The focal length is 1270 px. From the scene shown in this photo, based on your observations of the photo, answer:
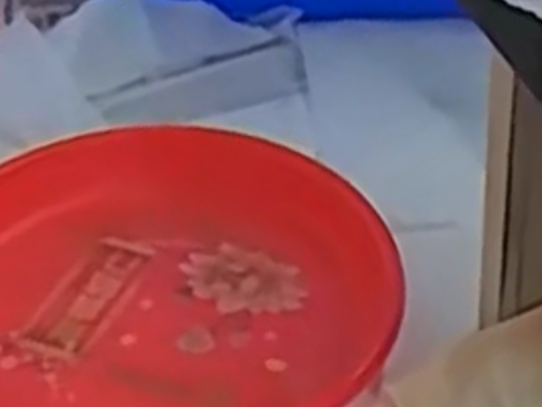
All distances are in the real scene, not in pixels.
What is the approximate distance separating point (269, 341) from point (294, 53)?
0.912ft

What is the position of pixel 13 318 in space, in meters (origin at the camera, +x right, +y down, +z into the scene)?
(-0.124, 0.056, 0.634)

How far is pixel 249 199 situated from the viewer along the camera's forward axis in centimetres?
68.4

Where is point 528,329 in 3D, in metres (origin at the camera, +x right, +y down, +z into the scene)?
(0.124, 0.060, 0.605)

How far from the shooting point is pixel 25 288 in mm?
649

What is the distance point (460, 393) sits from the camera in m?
0.572

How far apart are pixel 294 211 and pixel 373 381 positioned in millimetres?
126

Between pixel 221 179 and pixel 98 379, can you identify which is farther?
pixel 221 179

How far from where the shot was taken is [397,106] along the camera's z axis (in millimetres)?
796

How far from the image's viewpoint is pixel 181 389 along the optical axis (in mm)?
597

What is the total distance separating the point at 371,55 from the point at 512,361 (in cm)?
29.4

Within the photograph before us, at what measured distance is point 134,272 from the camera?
666mm

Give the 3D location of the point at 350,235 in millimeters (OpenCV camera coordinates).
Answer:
(41, 16, 648)

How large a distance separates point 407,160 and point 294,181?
139mm

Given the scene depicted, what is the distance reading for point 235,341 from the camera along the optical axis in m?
0.622

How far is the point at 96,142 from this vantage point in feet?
2.368

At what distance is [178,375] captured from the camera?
605mm

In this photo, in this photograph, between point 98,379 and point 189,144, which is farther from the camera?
point 189,144

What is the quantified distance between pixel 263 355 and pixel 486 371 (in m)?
0.106

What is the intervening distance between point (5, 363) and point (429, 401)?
0.668 feet

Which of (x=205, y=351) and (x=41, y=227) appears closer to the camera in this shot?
(x=205, y=351)
